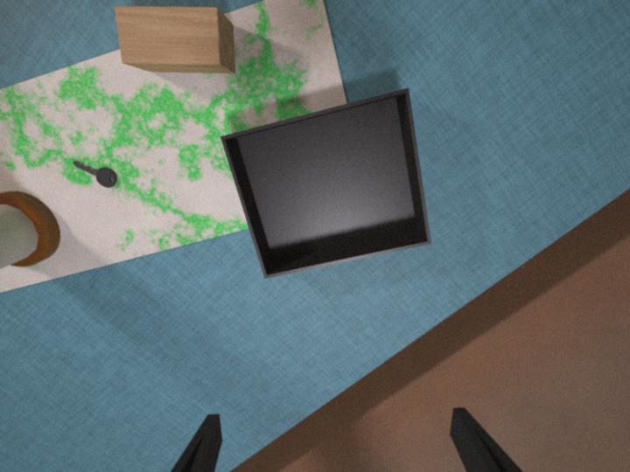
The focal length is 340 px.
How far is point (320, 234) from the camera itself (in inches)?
15.59

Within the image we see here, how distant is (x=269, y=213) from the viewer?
39.0 cm

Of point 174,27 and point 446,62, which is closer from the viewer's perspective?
point 174,27

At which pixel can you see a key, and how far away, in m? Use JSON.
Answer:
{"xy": [100, 174], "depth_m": 0.383}

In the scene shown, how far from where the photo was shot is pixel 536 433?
344 mm

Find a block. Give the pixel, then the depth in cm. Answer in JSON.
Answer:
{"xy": [176, 39], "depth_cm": 29.4}

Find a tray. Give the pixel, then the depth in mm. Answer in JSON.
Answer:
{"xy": [332, 184], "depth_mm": 378}

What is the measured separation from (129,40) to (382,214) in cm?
29.6

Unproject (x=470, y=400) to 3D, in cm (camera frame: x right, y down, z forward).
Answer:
(19.6, 20.8, 42.5)

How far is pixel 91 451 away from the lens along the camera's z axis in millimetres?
522

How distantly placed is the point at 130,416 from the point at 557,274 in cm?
65.0

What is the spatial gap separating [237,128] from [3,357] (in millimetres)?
467

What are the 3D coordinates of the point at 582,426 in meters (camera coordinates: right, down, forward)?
(0.255, 0.181, 0.321)

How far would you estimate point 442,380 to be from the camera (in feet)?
1.58

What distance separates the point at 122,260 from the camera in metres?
0.42

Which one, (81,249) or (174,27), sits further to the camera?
(81,249)

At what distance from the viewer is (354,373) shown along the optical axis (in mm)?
460

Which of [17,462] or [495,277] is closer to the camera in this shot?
[495,277]

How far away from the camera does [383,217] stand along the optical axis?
1.269 feet

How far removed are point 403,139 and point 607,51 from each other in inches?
8.38
